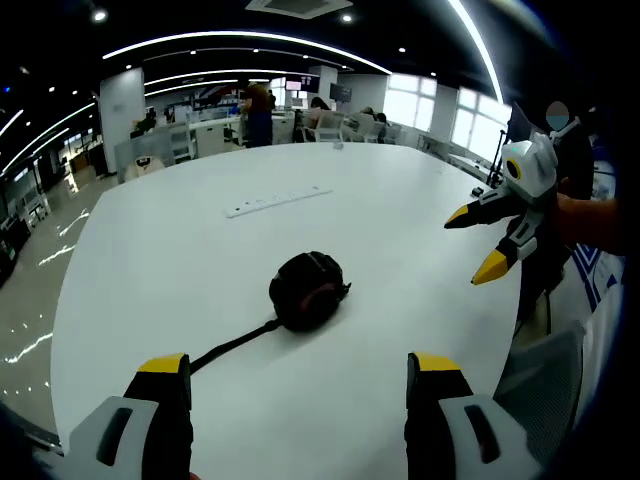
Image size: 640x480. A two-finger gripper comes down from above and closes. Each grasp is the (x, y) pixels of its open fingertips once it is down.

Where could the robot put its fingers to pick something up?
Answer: [[267, 279], [345, 283]]

